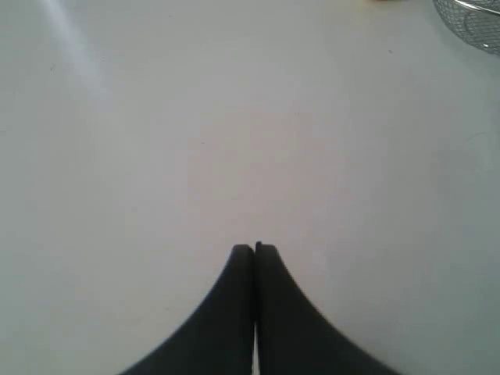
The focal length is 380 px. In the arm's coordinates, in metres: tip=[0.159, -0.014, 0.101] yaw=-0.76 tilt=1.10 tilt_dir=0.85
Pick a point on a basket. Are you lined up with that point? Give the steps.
Basket: at (476, 19)
Going straight down, the gripper lands at: (269, 371)
Gap right in the image ≈ 0.198 m
Gap up in the image ≈ 0.276 m
Image right, in the arm's axes = (cos(yaw), sin(yaw)) = (cos(-0.76), sin(-0.76)) = (0.725, -0.689)
Image up, in the arm's axes = (-sin(yaw), cos(yaw)) = (0.689, 0.725)
Move = gap right · image right + gap up · image up = 0.198 · (0.725, -0.689) + 0.276 · (0.689, 0.725) = (0.334, 0.064) m
Goal = tip + move = (0.159, -0.014) + (0.334, 0.064) = (0.493, 0.050) m
Distance to move = √(0.334² + 0.064²) = 0.340 m
Lined up (within 0.02 m)? 0.340 ≥ 0.02, so no
